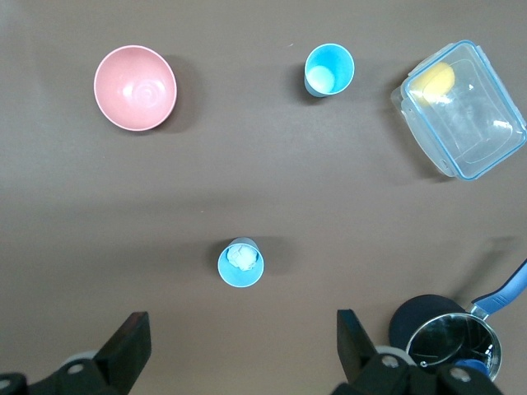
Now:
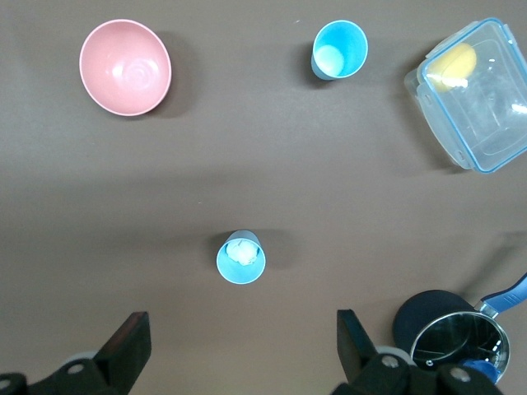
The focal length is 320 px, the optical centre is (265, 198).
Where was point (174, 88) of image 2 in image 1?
[178, 106]
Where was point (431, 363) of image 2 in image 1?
[426, 366]
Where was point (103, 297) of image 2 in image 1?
[109, 303]
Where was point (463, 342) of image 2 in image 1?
[457, 347]
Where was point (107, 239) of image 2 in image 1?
[114, 246]
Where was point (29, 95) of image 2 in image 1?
[46, 114]
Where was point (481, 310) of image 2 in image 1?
[472, 312]
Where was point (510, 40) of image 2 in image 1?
[483, 59]
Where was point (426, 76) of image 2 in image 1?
[409, 92]
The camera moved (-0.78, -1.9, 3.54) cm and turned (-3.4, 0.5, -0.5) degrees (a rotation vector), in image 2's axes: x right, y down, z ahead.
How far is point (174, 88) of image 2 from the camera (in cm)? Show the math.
Same point in image 1: (178, 106)
Lens distortion: small
With the camera's turn undone = (178, 106) rotated by (3.4, -0.5, 0.5) degrees = (174, 84)
Disparity in y = 84 - 88 = -4 px, too small to triangulate
Estimated depth ~ 52.2 cm
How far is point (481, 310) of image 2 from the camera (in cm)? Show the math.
Same point in image 1: (472, 312)
Lens distortion: small
With the camera's turn undone = (472, 312) rotated by (3.4, -0.5, 0.5) degrees = (463, 292)
Disparity in x = 463 - 481 = -18 px
Pixels from centre = 463 - 265 = 198 px
Depth = (focal length * move right - pixels from centre * move ahead) / disparity = (320 * (-0.78) - 198 * 3.54) / (-18) = (-249.6 - 700.92) / (-18) = -950.52 / (-18) = 52.8 cm
